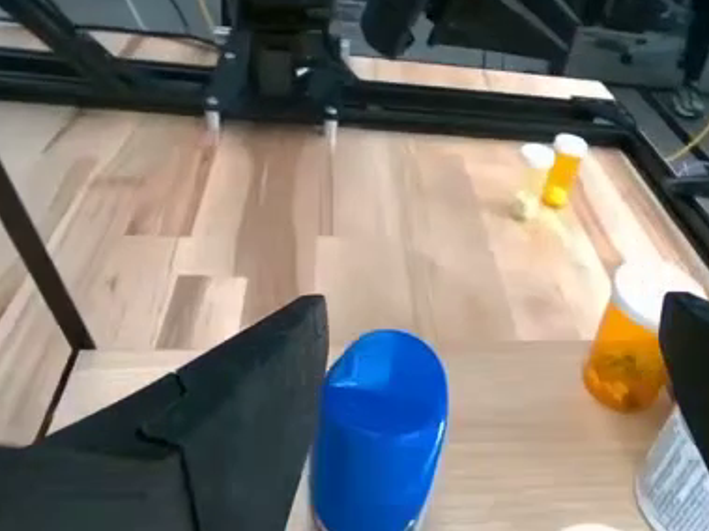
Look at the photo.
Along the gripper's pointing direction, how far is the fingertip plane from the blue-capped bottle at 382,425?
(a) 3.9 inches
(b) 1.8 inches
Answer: b
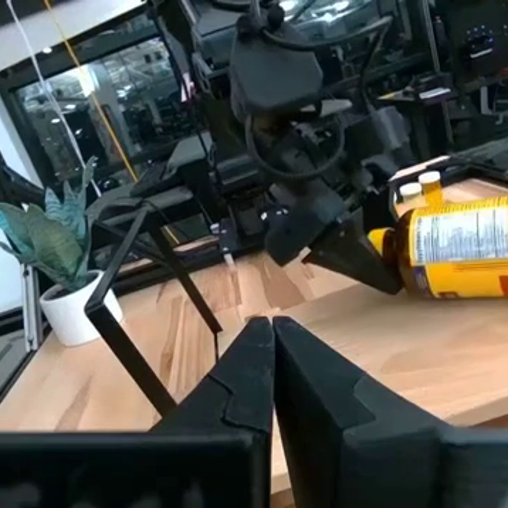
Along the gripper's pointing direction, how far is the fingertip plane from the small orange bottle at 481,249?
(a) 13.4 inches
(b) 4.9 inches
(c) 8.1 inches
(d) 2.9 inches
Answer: c
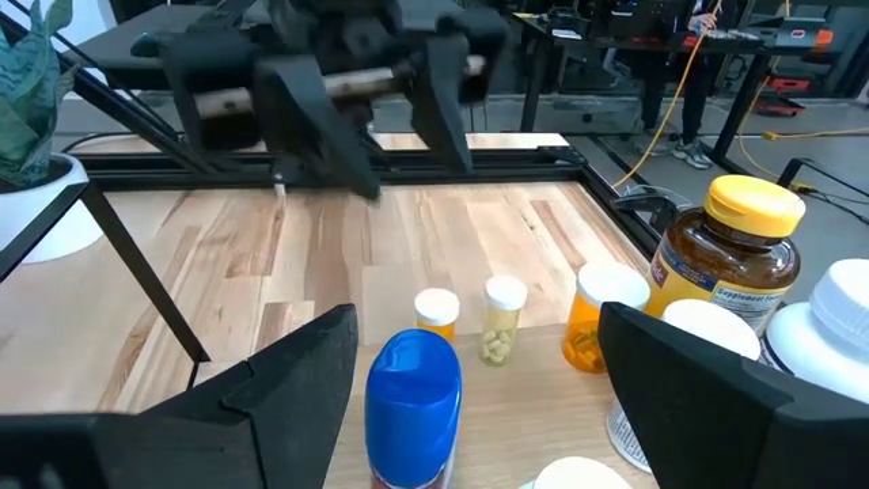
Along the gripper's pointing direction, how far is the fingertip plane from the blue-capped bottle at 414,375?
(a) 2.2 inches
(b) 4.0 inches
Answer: a
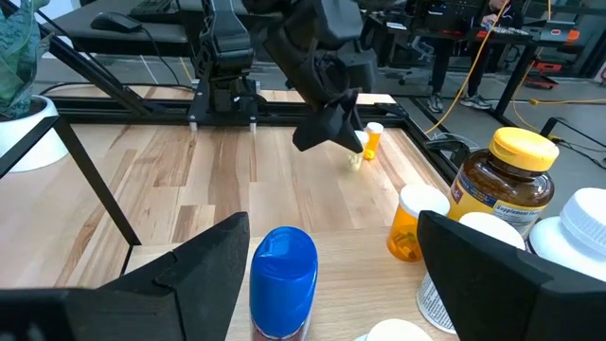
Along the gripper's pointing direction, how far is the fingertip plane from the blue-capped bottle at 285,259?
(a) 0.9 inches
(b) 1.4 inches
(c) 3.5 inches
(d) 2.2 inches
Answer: d
